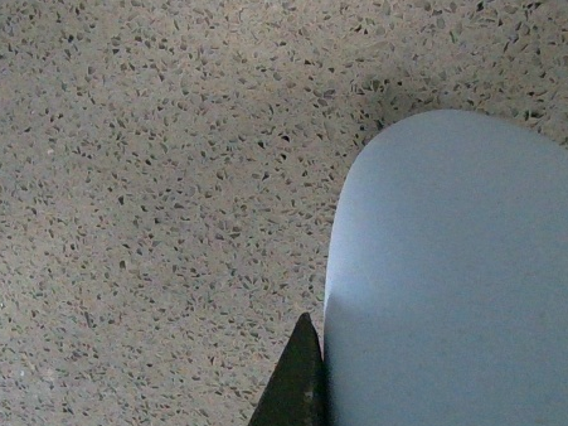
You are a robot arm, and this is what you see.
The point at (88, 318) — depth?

20.1cm

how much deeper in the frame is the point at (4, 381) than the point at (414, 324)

14.7cm

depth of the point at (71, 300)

20.2cm

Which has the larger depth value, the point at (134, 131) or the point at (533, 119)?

the point at (134, 131)

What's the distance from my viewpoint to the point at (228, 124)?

17.4cm

